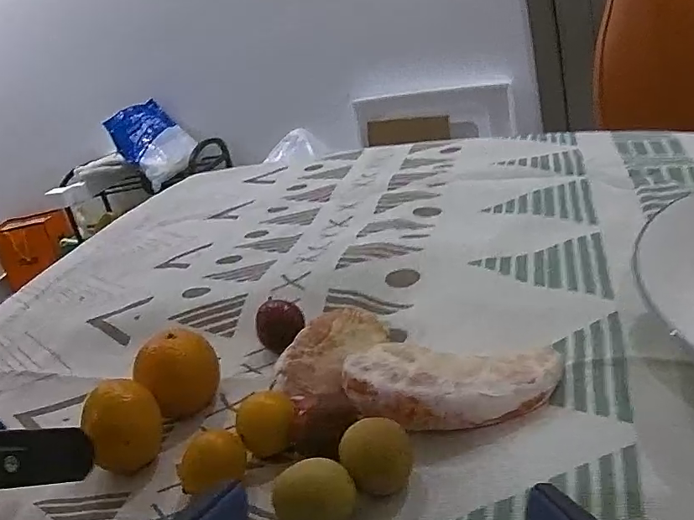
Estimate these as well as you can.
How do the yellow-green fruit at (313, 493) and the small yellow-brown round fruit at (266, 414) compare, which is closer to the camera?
That would be the yellow-green fruit.
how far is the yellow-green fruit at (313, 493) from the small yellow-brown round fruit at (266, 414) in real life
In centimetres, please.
That's roughly 5.0cm.
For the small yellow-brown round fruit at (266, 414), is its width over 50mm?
no
